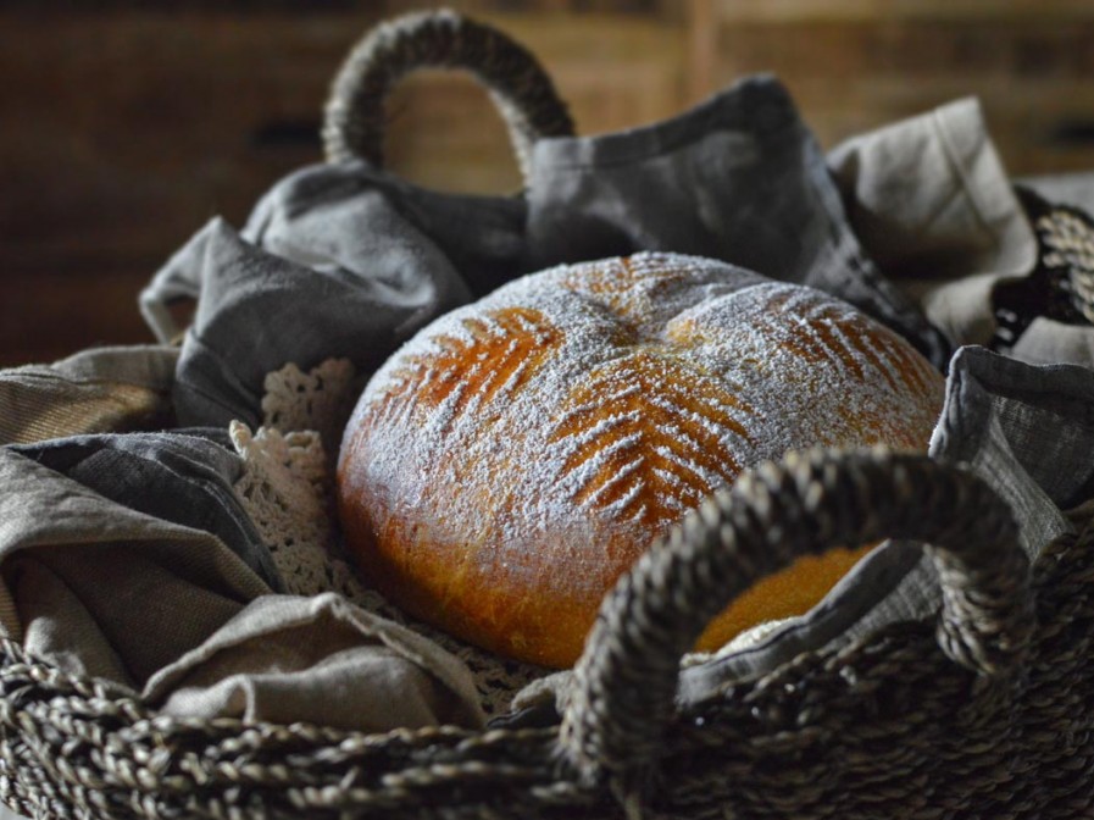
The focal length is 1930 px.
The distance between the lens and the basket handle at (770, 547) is 0.522 meters.
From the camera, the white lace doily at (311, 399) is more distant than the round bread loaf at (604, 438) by 0.129 meters.
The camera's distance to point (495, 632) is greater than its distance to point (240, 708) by 0.110 meters.
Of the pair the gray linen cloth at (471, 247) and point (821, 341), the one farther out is the gray linen cloth at (471, 247).
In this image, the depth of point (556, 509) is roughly 0.676 meters.
